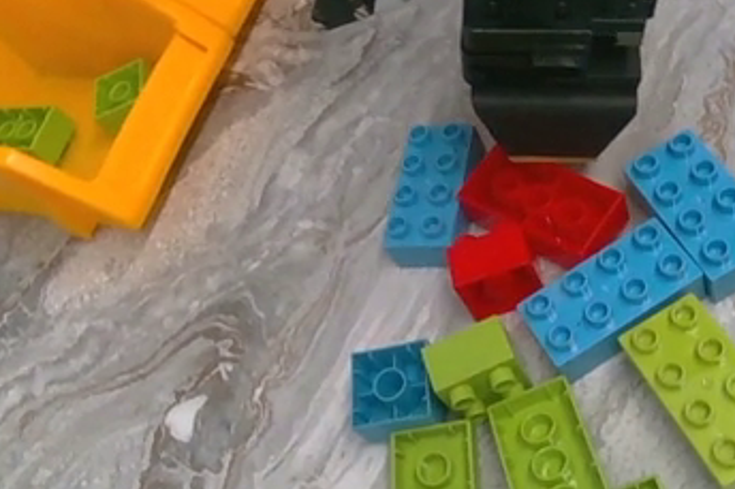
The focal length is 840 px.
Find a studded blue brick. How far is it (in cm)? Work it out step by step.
Pixel: (577, 317)
Opposite edges: (541, 346), (683, 252)
Span in the image = sqrt((683 - 541)**2 + (346 - 252)**2) = 170 px
Real span ~ 6.2 cm
Distance from the camera = focal length * real span / span in the image = 840 * 6.2 / 170 = 30.6 cm
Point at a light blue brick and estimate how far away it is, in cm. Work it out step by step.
Pixel: (426, 221)
Opposite edges: (418, 265), (447, 125)
Span in the image = sqrt((447 - 418)**2 + (265 - 125)**2) = 143 px
Real span ~ 6.6 cm
Distance from the camera = focal length * real span / span in the image = 840 * 6.6 / 143 = 38.8 cm
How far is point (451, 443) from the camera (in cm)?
31.4
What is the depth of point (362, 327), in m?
0.363
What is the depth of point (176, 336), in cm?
39.5
